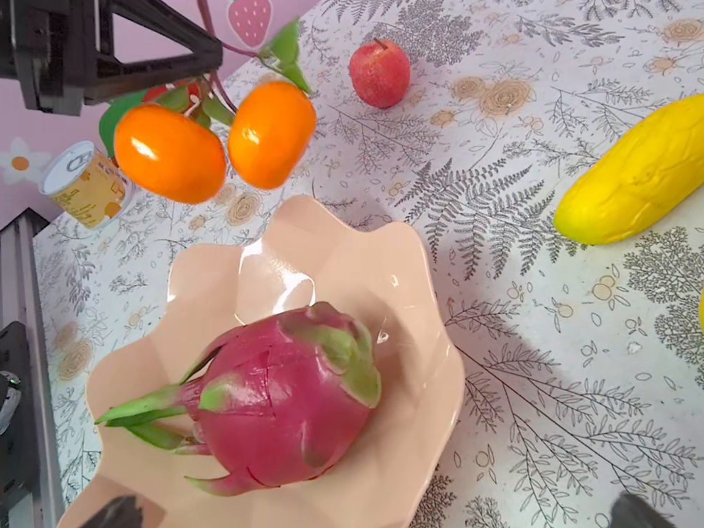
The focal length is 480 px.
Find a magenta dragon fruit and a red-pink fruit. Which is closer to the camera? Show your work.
Magenta dragon fruit: pixel (280, 402), depth: about 23.3 cm
Red-pink fruit: pixel (380, 64), depth: about 43.4 cm
Comparison: 23.3 < 43.4
Closer to the camera: magenta dragon fruit
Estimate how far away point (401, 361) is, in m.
0.283
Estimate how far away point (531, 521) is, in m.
0.239
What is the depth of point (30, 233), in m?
0.629
